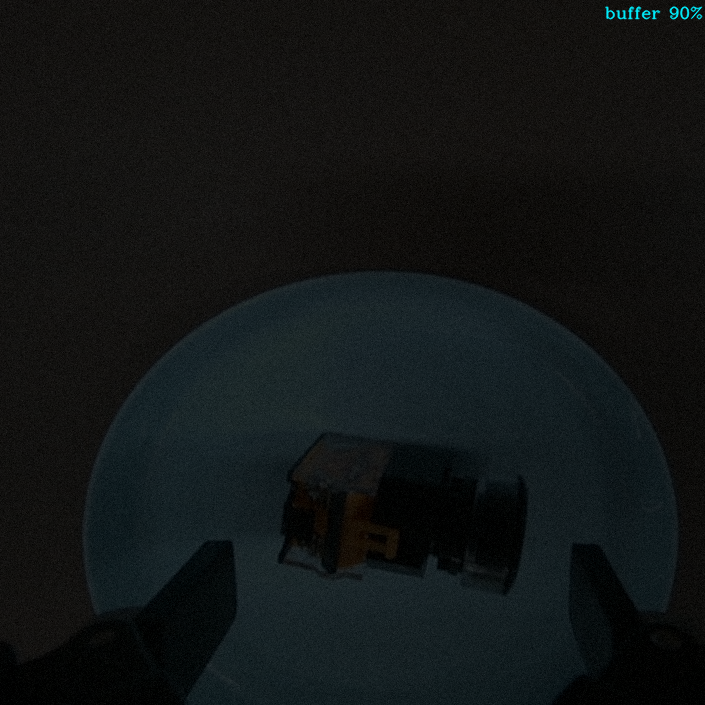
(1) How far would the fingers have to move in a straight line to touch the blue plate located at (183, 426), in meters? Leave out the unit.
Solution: 0.080
